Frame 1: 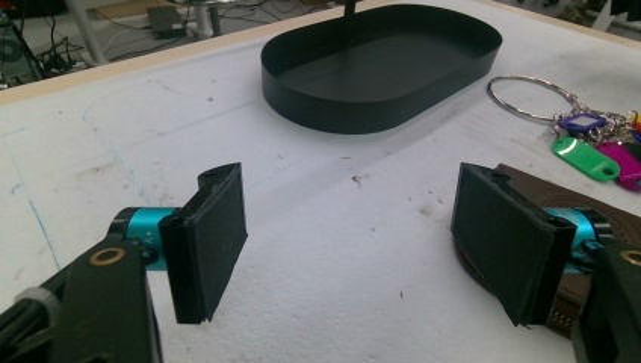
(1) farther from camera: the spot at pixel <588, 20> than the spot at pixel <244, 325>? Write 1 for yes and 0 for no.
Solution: 1
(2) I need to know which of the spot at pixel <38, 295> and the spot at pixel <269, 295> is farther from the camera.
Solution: Looks like the spot at pixel <269, 295>.
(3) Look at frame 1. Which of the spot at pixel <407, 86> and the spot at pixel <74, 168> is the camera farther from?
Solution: The spot at pixel <407, 86>, by depth.
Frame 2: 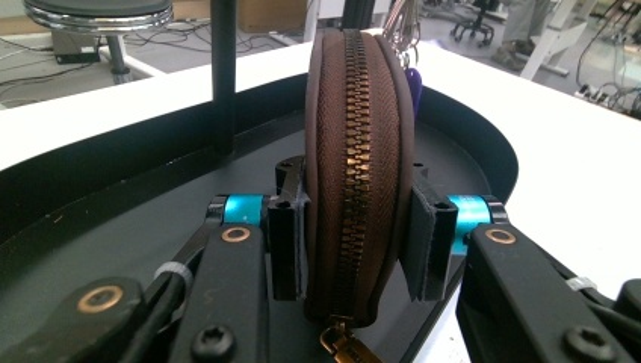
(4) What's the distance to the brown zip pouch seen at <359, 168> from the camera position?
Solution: That's 8.1 centimetres.
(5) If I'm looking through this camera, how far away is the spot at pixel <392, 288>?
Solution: Its depth is about 14.4 centimetres.
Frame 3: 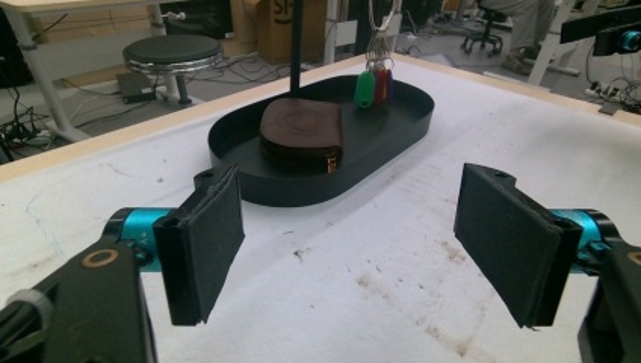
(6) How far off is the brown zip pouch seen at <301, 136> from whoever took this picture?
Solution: The camera is 32.4 centimetres from the brown zip pouch seen at <301, 136>.
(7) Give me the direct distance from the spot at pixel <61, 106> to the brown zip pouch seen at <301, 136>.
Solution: Roughly 163.7 centimetres.
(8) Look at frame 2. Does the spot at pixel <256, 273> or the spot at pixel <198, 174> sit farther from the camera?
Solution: The spot at pixel <198, 174> is deeper.
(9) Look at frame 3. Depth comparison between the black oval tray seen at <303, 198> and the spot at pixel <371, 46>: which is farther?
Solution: The spot at pixel <371, 46> is further away.
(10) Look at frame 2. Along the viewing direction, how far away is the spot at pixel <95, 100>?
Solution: Maybe 25.0 centimetres.
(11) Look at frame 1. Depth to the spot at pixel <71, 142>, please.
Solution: That's 24.3 centimetres.
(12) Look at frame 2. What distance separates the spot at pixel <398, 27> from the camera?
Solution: Approximately 18.8 centimetres.
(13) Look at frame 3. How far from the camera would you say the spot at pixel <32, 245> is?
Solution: It's about 23.5 centimetres away.
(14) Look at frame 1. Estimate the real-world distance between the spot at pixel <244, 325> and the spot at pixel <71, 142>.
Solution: They're about 19.8 centimetres apart.
